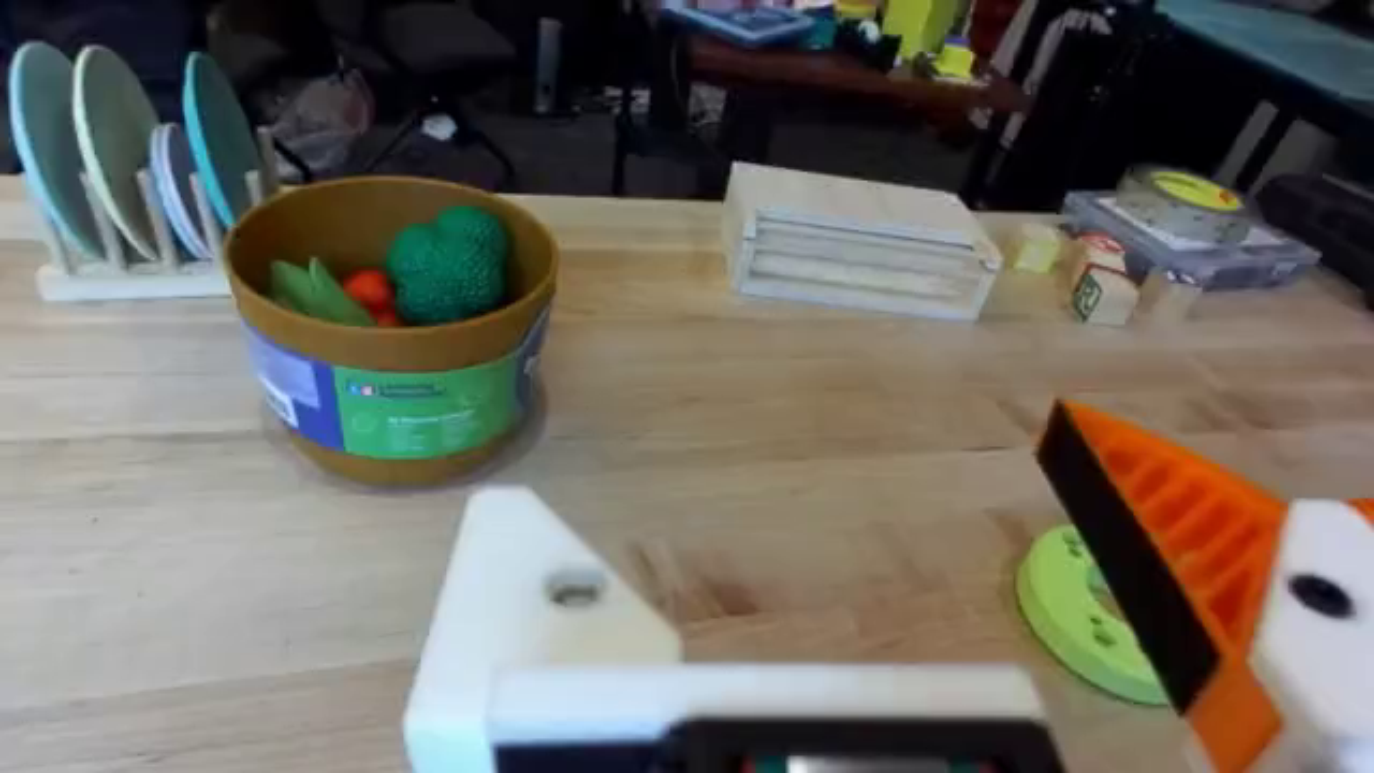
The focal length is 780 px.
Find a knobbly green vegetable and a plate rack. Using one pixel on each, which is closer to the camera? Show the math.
Knobbly green vegetable: pixel (447, 256), depth ≈ 35.9 cm
Plate rack: pixel (134, 282), depth ≈ 43.9 cm
Depths: 35.9 < 43.9
Closer: knobbly green vegetable
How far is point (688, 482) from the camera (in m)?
0.40
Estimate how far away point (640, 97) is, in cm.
319.4
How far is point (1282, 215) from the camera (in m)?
0.78
